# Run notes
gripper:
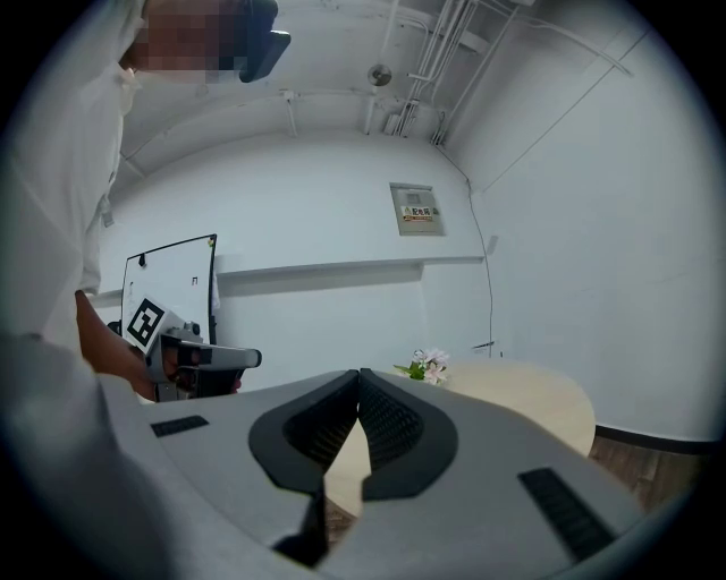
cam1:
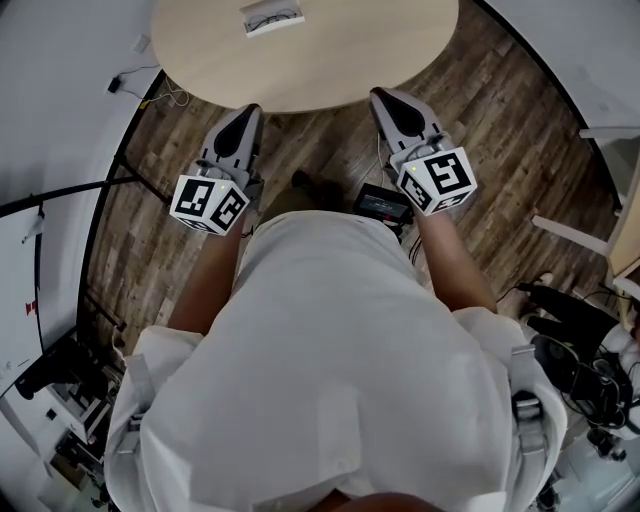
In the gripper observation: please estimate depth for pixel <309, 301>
1.28 m
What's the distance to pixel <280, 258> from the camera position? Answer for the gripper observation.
1.15 m
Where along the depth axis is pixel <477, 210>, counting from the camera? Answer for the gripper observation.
1.46 m
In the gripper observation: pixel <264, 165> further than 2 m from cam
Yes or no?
No
